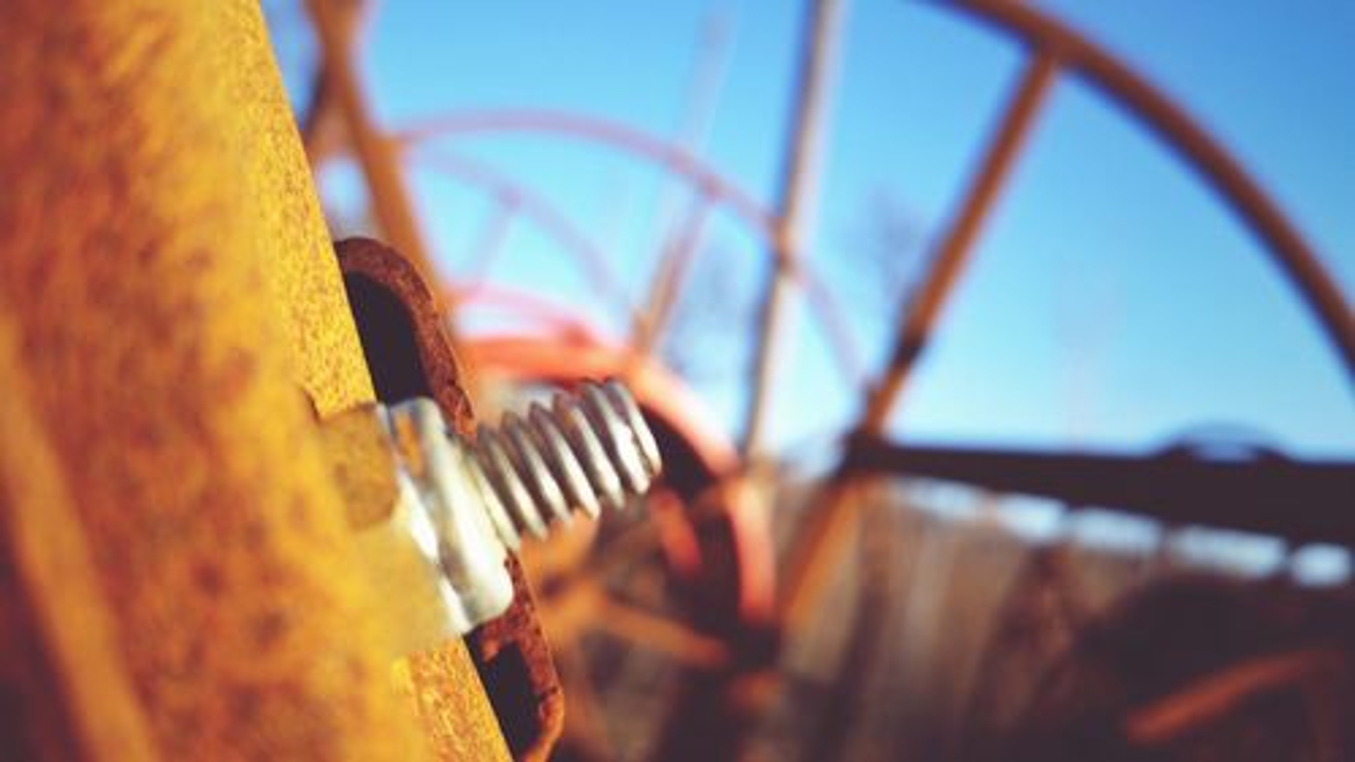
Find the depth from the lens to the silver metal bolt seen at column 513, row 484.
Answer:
11.8 cm.
